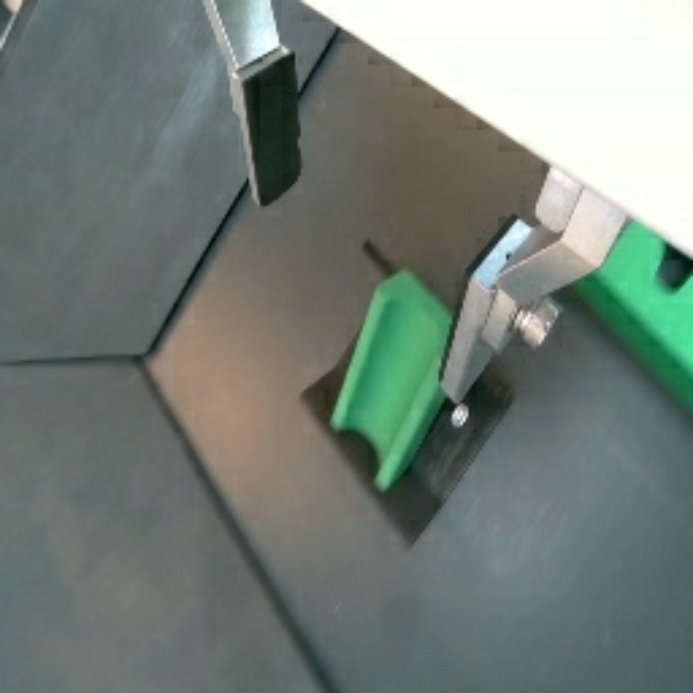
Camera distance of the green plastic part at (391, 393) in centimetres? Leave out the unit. 30.0
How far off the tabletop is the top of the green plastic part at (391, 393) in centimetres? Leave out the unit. 9.1
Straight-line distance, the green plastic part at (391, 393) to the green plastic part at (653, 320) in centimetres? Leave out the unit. 16.0
